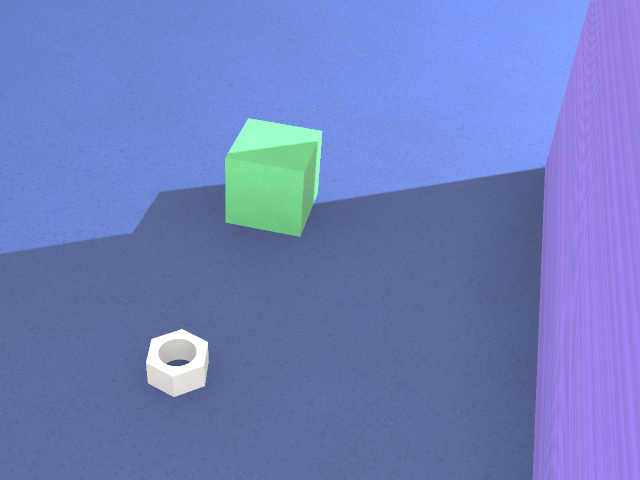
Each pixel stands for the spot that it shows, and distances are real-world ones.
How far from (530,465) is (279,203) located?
0.143 meters

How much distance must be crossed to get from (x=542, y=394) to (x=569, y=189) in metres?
0.077

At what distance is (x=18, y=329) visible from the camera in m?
0.308

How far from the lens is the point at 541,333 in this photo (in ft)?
1.032

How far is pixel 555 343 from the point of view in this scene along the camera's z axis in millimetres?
277

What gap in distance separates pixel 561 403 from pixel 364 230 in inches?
5.51

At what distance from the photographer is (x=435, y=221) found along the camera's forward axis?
37.4 cm

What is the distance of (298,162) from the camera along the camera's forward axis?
34.5 centimetres

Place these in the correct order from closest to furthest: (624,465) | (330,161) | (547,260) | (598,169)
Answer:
(624,465), (598,169), (547,260), (330,161)

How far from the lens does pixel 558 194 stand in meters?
0.343

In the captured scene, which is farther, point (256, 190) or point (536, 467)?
point (256, 190)

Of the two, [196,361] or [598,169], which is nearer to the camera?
[598,169]

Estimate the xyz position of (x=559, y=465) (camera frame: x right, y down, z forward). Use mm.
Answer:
(64, 60, 230)

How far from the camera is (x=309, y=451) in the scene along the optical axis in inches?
10.79

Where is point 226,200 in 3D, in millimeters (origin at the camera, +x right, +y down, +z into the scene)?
(-39, -16, 357)

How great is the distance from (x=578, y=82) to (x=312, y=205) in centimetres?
12.1

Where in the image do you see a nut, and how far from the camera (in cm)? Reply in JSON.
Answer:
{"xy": [177, 350], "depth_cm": 29.8}

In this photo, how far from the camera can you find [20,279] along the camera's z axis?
328mm
